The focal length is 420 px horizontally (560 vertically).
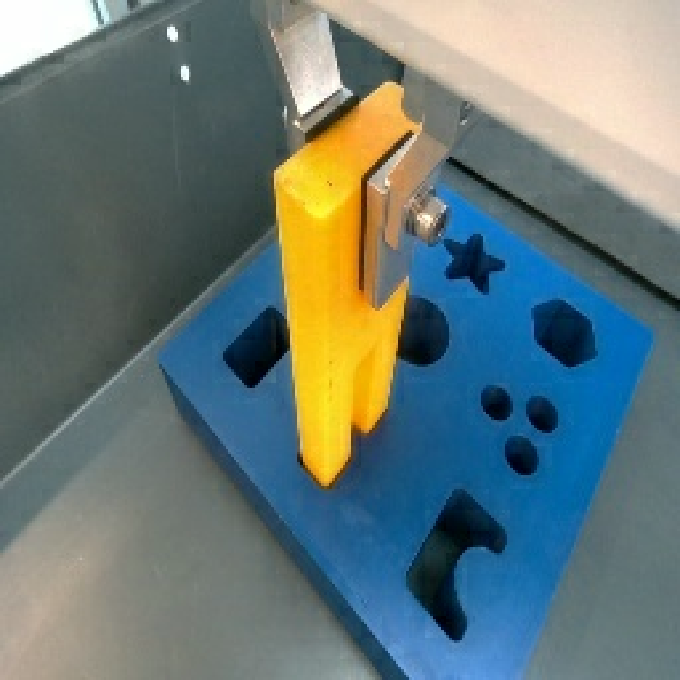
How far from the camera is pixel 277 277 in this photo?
0.280m

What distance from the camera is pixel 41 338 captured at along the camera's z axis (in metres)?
0.253

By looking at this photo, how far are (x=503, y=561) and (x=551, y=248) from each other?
0.254m

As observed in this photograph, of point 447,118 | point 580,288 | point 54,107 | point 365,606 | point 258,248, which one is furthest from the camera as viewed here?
point 258,248

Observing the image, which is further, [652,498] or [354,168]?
[652,498]

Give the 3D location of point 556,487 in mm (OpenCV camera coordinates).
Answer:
(118, 59, 217)

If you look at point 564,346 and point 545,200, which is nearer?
point 564,346

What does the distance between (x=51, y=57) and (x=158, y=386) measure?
16.1cm

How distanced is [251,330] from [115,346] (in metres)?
0.105

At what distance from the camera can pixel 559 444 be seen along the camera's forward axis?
9.00 inches

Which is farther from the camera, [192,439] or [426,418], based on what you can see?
[192,439]

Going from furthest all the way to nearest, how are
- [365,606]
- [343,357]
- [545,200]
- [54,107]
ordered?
[545,200] → [54,107] → [365,606] → [343,357]

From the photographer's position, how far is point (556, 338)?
0.294m

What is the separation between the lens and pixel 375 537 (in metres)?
0.202

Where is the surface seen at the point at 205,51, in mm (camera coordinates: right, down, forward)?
(-87, -149, 284)

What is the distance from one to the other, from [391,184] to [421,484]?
0.140 metres

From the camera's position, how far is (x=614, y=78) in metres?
0.060

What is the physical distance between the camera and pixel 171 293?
1.029 ft

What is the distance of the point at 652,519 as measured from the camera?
0.261 metres

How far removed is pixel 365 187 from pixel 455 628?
165 millimetres

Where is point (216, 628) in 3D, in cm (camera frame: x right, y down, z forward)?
(-6.4, 11.9, 22.6)

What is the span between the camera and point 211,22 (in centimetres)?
28.2

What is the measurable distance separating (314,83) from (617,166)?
8.1 centimetres
